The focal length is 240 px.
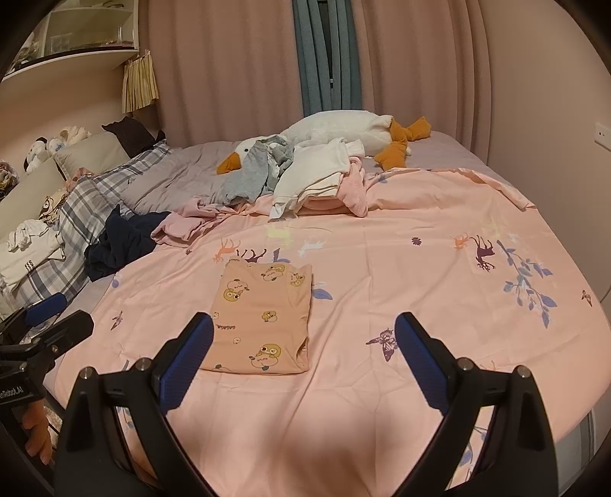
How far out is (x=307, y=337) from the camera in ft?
1.169

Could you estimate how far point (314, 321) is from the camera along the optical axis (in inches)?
15.12

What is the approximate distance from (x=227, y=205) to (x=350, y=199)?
40.3cm

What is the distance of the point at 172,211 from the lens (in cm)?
76.0

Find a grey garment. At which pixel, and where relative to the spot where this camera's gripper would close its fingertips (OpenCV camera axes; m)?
(252,176), offset (-0.181, -0.280, 0.613)

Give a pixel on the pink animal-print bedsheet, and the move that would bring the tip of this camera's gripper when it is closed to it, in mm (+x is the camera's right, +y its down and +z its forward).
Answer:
(420, 275), offset (232, 17, 308)

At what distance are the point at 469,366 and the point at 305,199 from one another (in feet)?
1.964

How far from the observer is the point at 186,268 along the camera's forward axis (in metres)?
0.533

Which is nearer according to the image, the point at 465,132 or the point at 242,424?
the point at 242,424

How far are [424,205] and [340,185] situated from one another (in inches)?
10.67

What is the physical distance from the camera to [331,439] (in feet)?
0.729

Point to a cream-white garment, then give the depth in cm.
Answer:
(313, 176), 60.2 cm

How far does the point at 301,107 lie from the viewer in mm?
1225

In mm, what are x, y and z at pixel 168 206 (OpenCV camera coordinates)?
(-529, -166, 779)

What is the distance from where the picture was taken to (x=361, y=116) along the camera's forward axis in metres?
0.854

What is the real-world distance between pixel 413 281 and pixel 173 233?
0.641 metres

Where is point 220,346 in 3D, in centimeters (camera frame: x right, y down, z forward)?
(-14.2, 16.0, 34.4)

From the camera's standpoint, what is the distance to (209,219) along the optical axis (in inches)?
27.42

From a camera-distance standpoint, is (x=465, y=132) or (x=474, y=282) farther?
(x=465, y=132)
